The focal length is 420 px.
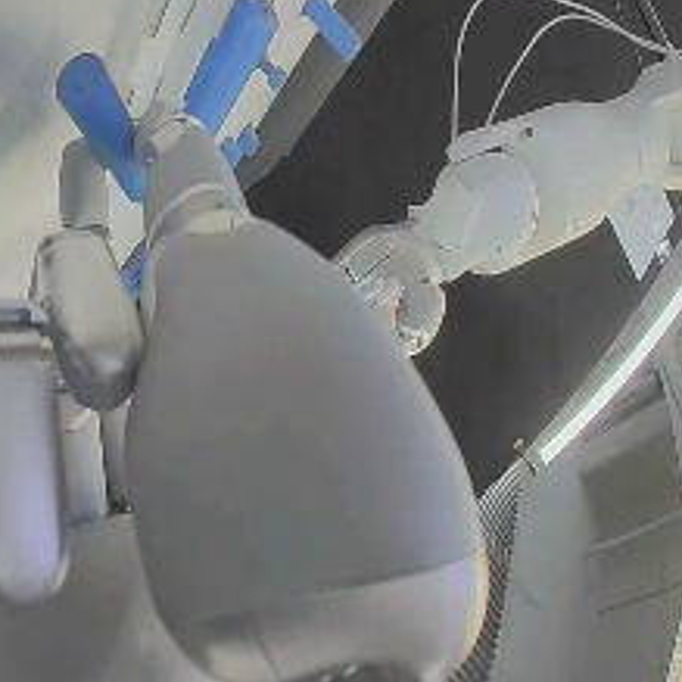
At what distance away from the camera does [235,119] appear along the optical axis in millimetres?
284

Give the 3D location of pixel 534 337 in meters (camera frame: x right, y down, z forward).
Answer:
(0.543, 0.006, 1.173)

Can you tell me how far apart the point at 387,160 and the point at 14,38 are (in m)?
0.760

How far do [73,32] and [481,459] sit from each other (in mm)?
1374

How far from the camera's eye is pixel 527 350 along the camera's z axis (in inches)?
46.71

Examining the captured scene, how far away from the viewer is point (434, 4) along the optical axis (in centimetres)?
64.9

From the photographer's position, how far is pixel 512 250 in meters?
0.379

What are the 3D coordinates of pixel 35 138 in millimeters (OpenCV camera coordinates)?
(-99, -54, 107)

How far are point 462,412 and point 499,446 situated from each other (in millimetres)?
156

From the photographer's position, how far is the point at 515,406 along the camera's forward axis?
1.242m

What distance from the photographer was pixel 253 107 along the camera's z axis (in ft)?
1.022

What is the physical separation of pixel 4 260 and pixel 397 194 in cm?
74.1

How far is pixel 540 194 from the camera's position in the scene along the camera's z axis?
14.62 inches

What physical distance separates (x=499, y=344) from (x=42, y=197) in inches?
47.24

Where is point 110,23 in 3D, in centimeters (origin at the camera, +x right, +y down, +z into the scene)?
(-6.8, -8.1, 10.2)

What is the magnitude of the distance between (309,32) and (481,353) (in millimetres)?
1011

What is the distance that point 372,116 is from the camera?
0.752 m

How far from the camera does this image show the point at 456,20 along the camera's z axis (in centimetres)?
65.7
